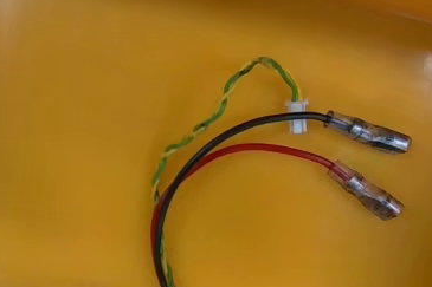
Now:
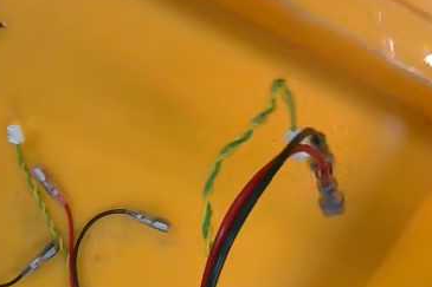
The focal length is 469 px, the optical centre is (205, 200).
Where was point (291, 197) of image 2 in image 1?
[316, 238]
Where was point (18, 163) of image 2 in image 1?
out of view
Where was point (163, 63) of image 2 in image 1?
[54, 67]
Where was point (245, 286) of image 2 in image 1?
out of view
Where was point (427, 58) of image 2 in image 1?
out of view
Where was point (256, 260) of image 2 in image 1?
out of view
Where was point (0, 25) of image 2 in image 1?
out of view
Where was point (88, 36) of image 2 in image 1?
out of view
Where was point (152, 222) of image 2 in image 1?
out of view
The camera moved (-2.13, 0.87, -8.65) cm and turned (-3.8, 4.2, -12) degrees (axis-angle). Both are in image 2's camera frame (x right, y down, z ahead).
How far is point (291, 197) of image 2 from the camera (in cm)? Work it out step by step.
Match in image 1: (316, 238)
Lens distortion: small
Corrected for the turn = (316, 238) rotated by (3.8, -4.2, 12) degrees = (273, 225)
Parallax in y = 225 - 197 = 28 px
Pixels from centre = 225 - 200 = 25 px
Depth = (focal length · move down - pixels from centre · move ahead) / parallax = (469 · 0.87 - 25 · (-8.65)) / 28 = (408.03 - (-216.25)) / 28 = 624.28 / 28 = 22.3 cm
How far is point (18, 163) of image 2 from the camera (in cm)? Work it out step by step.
Match in image 1: out of view, so can't triangulate
Depth by eye ≈ 21.7 cm
